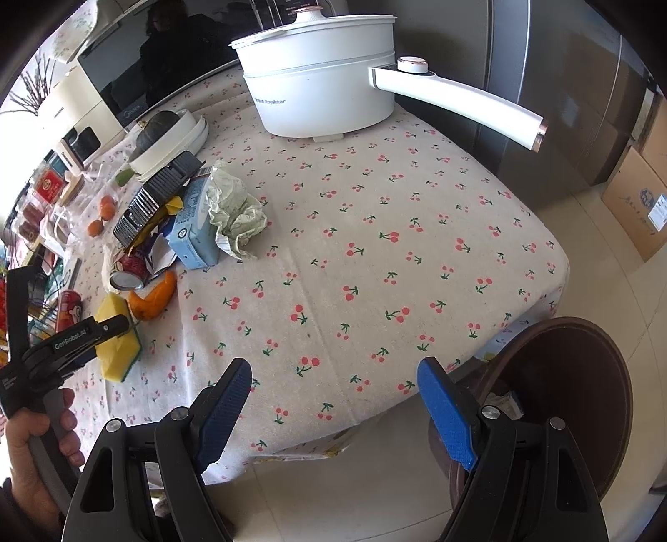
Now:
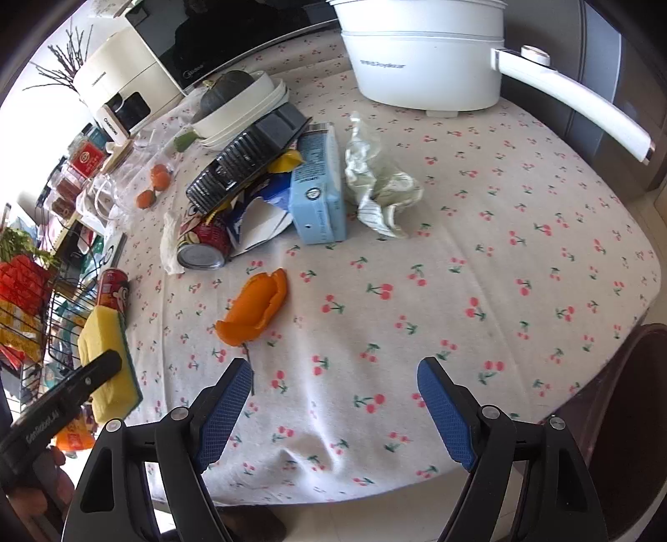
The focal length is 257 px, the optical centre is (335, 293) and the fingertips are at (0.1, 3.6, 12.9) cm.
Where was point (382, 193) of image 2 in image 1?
[232, 226]
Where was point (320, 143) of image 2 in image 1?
[199, 187]
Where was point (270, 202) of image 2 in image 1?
[166, 238]
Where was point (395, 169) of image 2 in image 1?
[254, 202]
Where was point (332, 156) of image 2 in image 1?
[203, 199]
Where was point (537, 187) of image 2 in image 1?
[398, 196]
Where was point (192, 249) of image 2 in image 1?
[120, 275]
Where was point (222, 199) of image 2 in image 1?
[135, 236]
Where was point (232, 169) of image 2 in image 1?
[137, 215]
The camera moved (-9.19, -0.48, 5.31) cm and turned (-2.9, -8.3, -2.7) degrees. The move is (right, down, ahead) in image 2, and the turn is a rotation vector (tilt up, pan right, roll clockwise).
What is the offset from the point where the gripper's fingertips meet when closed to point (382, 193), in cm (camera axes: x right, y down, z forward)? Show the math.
Same point in image 1: (232, 226)
Lens distortion: too large to triangulate
Estimated depth ≈ 17.1 cm
Right of the camera ≈ 3.4 cm
Down from the camera ≈ -7.1 cm
From the fingertips = (right, down, depth) − fingertips = (3.4, -7.1, 17.1) − (0.1, 3.6, 12.9) = (3.3, -10.7, 4.2) cm
Would the fingertips close on that exact spot? no
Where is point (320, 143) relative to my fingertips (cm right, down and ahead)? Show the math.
Same point in image 1: (199, 187)
Lens distortion: too large to triangulate
Estimated depth ≈ 19.0 cm
Right of the camera ≈ -1.2 cm
Down from the camera ≈ -12.7 cm
From the fingertips = (right, down, depth) − fingertips = (-1.2, -12.7, 19.0) − (0.1, 3.6, 12.9) = (-1.3, -16.3, 6.1) cm
Would the fingertips close on that exact spot? no
